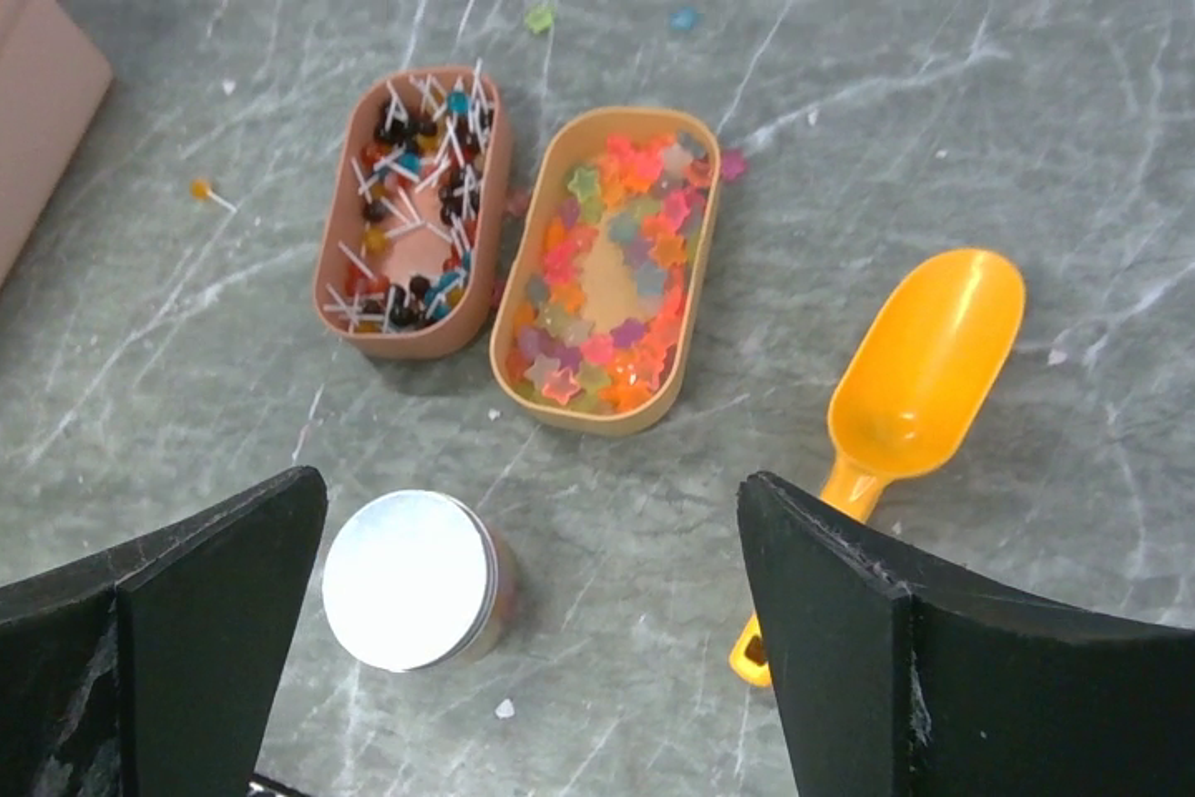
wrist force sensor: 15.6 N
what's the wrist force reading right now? 15.6 N
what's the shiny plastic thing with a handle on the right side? a scoop
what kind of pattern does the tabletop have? It has a marbled pattern with pale veins running through it.
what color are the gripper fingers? The gripper fingers are black.
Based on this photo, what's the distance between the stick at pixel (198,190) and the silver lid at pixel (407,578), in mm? 356
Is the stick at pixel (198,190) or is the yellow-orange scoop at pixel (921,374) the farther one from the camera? stick
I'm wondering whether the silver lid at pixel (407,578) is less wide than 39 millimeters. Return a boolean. false
